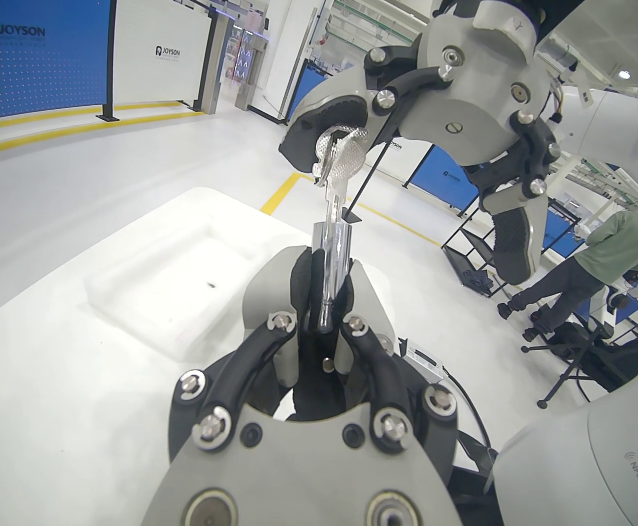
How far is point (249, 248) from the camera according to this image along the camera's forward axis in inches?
18.61

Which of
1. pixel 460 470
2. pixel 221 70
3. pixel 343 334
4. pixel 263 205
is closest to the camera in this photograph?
pixel 343 334

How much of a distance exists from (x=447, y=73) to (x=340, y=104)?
0.05 m

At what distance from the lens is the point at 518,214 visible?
0.415ft

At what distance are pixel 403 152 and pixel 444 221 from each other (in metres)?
1.72

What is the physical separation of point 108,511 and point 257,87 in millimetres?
5439

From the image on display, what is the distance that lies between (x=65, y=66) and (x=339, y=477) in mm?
2726

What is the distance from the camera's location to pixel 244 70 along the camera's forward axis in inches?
156.16

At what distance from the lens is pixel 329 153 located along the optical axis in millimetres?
118

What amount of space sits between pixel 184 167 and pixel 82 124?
2.905 ft

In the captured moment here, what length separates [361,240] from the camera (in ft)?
7.78

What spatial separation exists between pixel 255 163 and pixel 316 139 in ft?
9.21

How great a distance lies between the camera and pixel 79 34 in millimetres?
1404

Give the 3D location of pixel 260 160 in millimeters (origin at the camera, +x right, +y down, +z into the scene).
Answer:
(-675, -1192, 2757)

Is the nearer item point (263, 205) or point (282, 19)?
point (263, 205)

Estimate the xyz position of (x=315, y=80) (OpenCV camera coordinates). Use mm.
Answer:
(-51, -3398, 4407)

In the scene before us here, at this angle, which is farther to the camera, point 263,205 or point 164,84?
point 164,84

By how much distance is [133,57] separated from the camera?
76.64 inches

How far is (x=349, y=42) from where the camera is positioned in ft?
15.20

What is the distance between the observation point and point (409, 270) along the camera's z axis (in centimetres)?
234.0

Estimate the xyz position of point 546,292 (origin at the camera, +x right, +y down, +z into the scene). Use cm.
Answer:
(210.1, 26.9, 220.2)

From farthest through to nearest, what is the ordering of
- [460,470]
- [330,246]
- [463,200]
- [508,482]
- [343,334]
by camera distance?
[463,200]
[460,470]
[508,482]
[330,246]
[343,334]

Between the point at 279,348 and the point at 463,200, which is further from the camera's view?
the point at 463,200
